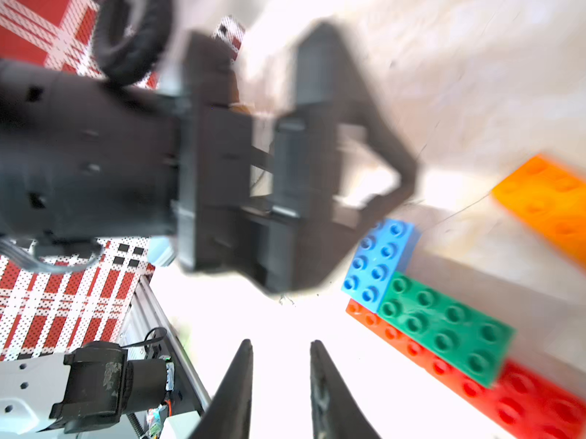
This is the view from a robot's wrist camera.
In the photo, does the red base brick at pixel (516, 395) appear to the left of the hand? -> Nope
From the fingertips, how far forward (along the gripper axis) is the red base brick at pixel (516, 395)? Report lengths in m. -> 0.017 m
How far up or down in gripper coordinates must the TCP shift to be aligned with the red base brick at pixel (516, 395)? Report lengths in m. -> Down 0.053 m
